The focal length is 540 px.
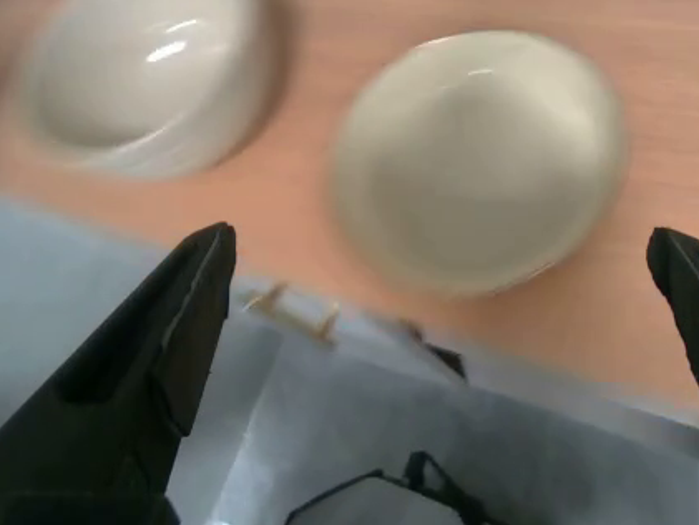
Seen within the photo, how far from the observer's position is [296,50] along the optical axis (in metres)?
0.40

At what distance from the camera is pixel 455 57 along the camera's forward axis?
0.33 meters

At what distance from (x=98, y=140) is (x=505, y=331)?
278 mm

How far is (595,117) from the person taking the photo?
0.904 feet

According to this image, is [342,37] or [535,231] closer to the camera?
[535,231]

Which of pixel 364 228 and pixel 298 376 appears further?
pixel 298 376

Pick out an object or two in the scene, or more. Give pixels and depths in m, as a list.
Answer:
- shallower pale bowl (477, 155): 0.303 m
- deeper cream bowl (143, 65): 0.398 m

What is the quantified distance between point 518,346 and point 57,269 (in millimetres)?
608

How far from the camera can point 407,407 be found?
3.374 feet

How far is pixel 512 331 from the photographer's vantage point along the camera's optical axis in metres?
0.26

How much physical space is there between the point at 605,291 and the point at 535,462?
750 mm

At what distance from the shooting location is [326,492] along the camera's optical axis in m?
1.04

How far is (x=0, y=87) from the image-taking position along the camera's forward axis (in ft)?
1.69

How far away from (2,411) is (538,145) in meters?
0.68

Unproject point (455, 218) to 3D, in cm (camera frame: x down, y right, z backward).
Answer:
(-2.4, 5.9, -29.1)

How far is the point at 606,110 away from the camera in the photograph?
0.27 metres

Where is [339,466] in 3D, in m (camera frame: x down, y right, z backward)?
(0.390, -0.014, -1.054)

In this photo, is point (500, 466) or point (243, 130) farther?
point (500, 466)
